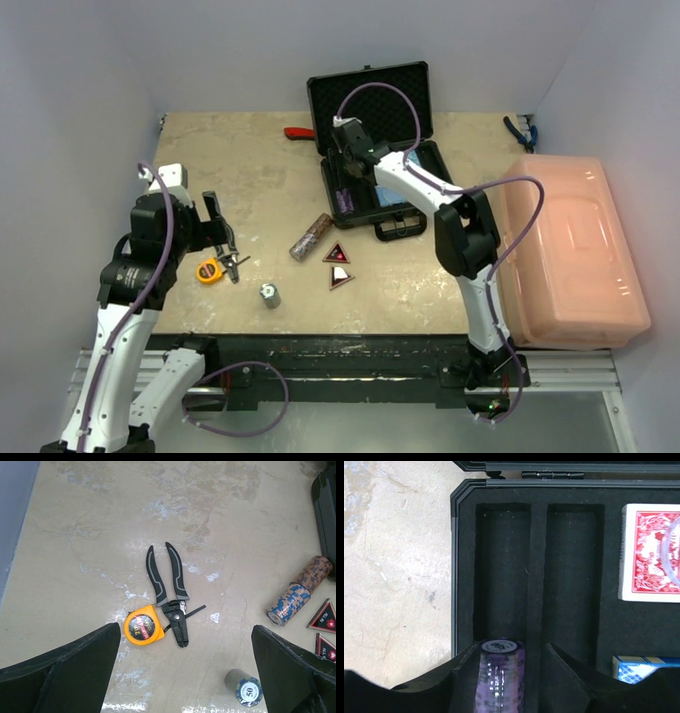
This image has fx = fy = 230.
How far does the arm still need to advance before the fingertips are even with the yellow tape measure located at (141, 626)? Spell it out. Answer: one hundred sixteen millimetres
Sideways, where's the yellow tape measure located at (141, 626) compared to the fingertips? Spell it out. Answer: seventy-nine millimetres to the left
